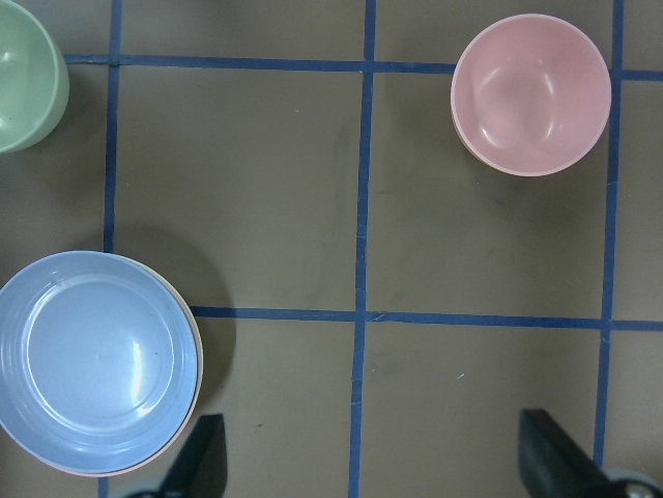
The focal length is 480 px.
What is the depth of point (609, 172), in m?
0.460
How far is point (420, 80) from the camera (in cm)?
45.9
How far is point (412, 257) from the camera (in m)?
0.464
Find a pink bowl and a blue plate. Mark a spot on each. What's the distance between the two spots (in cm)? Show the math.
Pink bowl: pixel (530, 83), depth ≈ 44.8 cm
Blue plate: pixel (102, 355), depth ≈ 46.4 cm
Difference across the image ≈ 48.4 cm
Depth difference = 46.4 − 44.8 = 1.6 cm
Distance = √(difference across the image² + depth difference²) = √(48.4² + 1.6²) = 48.4 cm
